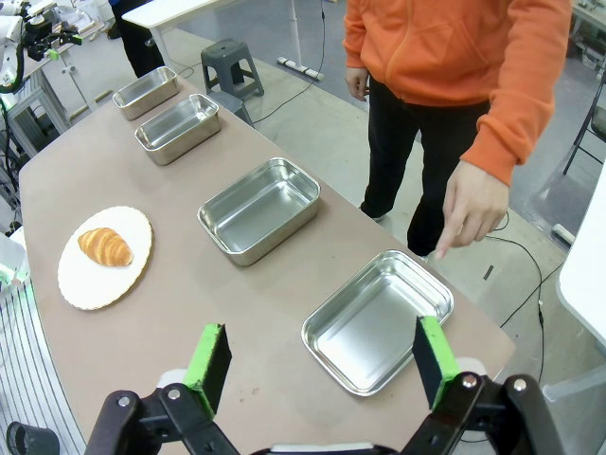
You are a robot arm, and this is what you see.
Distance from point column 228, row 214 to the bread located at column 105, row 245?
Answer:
Straight line: 235 mm.
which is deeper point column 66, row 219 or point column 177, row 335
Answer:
The more distant is point column 66, row 219.
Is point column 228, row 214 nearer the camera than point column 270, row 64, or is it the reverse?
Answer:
Point column 228, row 214 sits closer.
